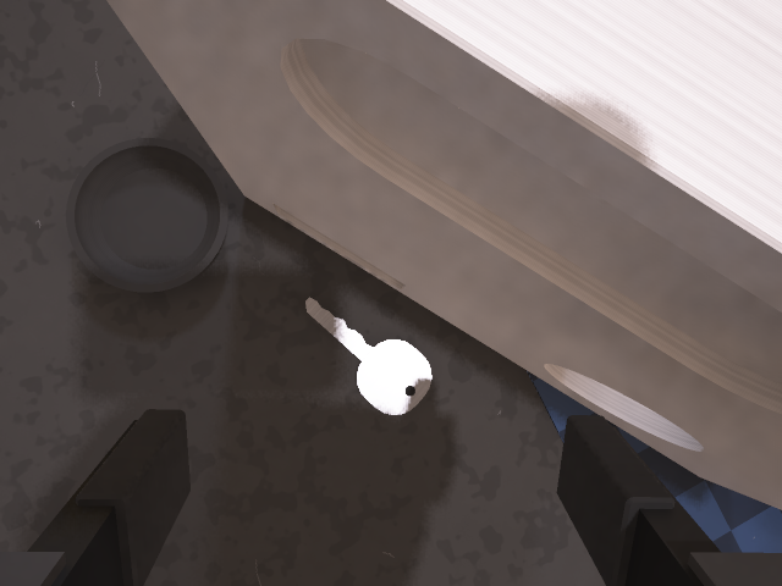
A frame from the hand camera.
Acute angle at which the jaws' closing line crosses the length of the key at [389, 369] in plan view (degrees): 40
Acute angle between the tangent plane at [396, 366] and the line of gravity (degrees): 90
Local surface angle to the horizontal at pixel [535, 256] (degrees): 0
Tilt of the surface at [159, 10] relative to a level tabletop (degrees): 90
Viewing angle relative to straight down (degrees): 7
